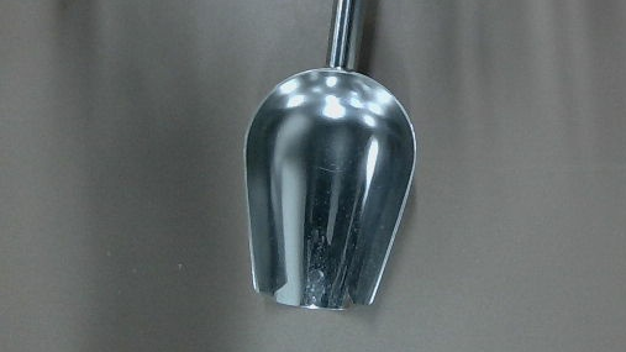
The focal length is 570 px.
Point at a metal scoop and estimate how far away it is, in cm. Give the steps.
Position in the image: (330, 136)
Endpoints: (261, 106), (401, 106)
Apparent span = 401 - 261 = 140 px
Real span ~ 7.9 cm
Distance from the camera = focal length * real span / apparent span = 570 * 7.9 / 140 = 32.2 cm
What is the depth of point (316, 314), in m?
0.353
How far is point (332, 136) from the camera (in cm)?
32.3
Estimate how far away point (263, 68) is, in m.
0.366
